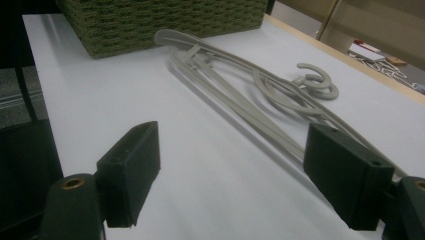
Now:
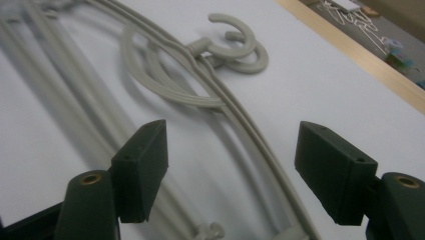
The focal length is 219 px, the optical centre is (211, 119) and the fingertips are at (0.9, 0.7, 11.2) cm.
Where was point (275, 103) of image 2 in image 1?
[350, 116]
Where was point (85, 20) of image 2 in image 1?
[223, 69]
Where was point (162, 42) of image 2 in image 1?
[277, 79]
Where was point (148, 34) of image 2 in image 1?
[268, 75]
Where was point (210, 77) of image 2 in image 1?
[310, 98]
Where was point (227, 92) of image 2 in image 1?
[322, 107]
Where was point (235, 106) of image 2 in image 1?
[331, 114]
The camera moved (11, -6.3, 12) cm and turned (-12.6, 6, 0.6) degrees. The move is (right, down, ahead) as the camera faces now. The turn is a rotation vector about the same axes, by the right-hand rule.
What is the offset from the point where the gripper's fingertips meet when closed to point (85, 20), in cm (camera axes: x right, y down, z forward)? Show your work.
Same point in image 1: (223, 69)
Lens distortion: small
Corrected for the turn = (223, 69) rotated by (12.6, -6, -0.6) degrees = (199, 15)
Disparity in x = 199 - 85 = 114 px
Pixels from centre = 199 - 211 = -12 px
Depth = (focal length * move right - pixels from centre * move ahead) / disparity = (219 * 11 - (-12) * 12) / 114 = (2409 - (-144)) / 114 = 2553 / 114 = 22.4 cm
Right of the camera ~ -13.1 cm
Down from the camera ~ -10.3 cm
From the fingertips = (right, down, depth) - fingertips = (-13.1, -10.3, 22.4) - (0.9, 0.7, 11.2) = (-14.0, -11.0, 11.2) cm
If I closed now, would that point be between the fingertips? no
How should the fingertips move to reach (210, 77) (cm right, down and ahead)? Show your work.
Same point in image 1: (310, 98)
Lens distortion: small
Corrected for the turn = (310, 98) rotated by (12.6, -6, -0.6) degrees = (287, 48)
Disparity in x = 287 - 210 = 77 px
Pixels from centre = 287 - 211 = 76 px
Depth = (focal length * move right - pixels from centre * move ahead) / disparity = (219 * 11 - 76 * 12) / 77 = (2409 - 912) / 77 = 1497 / 77 = 19.4 cm
Right of the camera = (x - centre x) * depth / focal length = (210 - 211) * 19.4 / 219 = -0.1 cm
Down from the camera = (y - centre y) * depth / focal length = (77 - 119) * 19.4 / 219 = -3.7 cm
From the fingertips = (right, down, depth) - fingertips = (-0.1, -3.7, 19.4) - (0.9, 0.7, 11.2) = (-1.0, -4.4, 8.2) cm
If I closed now, would that point be between the fingertips? no
